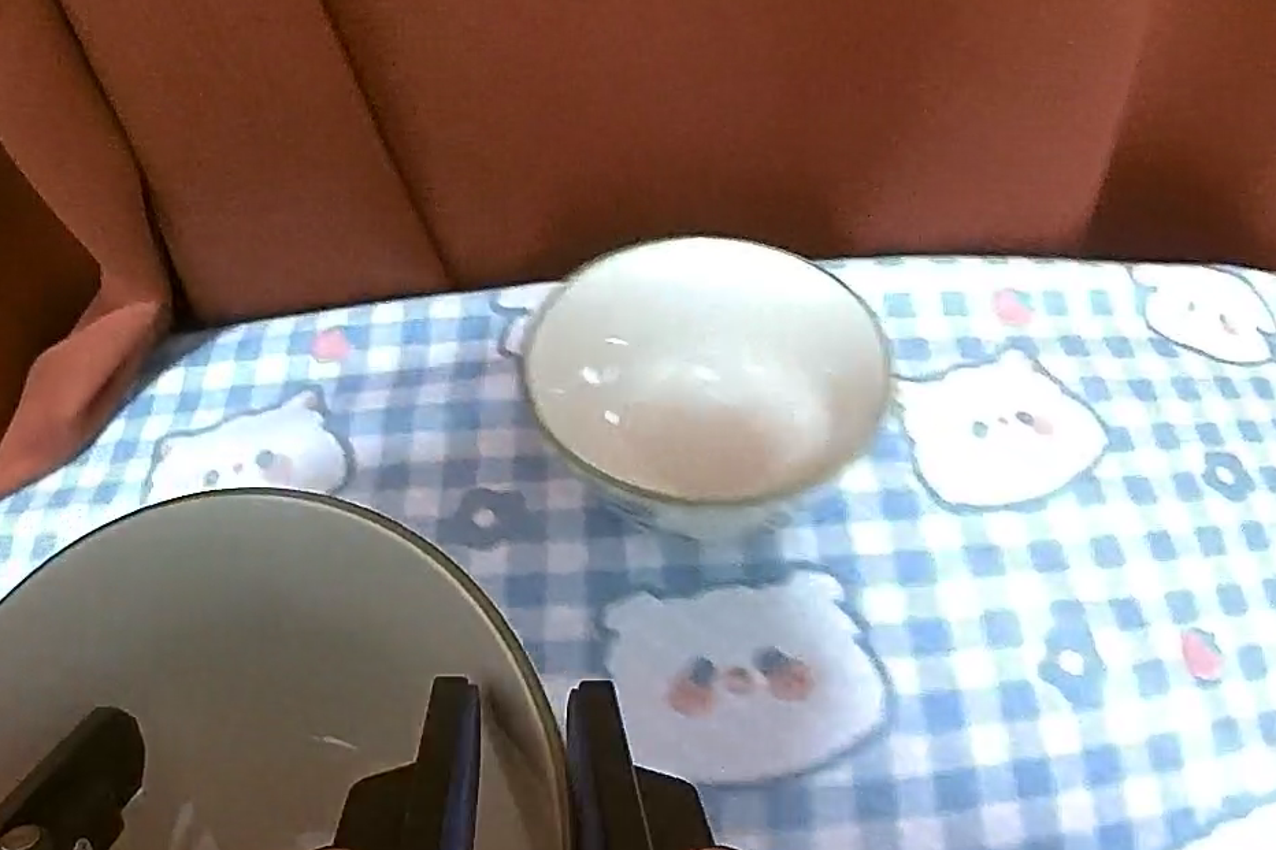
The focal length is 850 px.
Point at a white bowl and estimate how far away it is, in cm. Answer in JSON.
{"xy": [709, 375], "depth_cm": 31.3}
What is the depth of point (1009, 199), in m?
0.346
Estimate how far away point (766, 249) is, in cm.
29.3
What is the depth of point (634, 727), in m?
0.267
